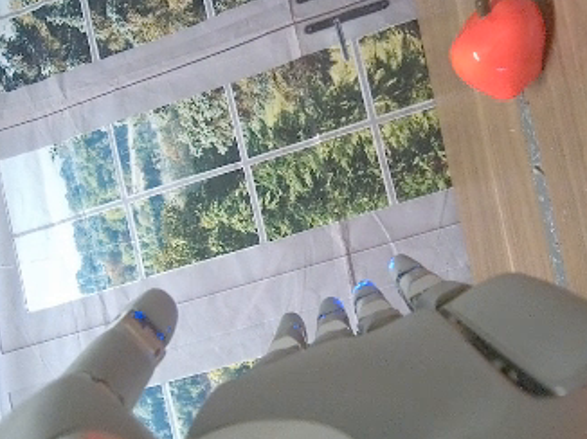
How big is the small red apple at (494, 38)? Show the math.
Physical size ≈ 5.5 cm
Edge pixels: (467, 23), (541, 66)
Apparent size = √((541 - 467)² + (66 - 23)²) = 86 px
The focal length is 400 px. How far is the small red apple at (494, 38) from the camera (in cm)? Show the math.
Distance = focal length × physical size / apparent size = 400 × 5.5 / 86 = 25.6 cm
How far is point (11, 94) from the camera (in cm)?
65.2
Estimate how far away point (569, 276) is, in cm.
29.4
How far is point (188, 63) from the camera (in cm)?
61.7
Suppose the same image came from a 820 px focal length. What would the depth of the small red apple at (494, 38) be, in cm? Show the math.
Distance = focal length × physical size / apparent size = 820 × 5.5 / 86 = 52.4 cm
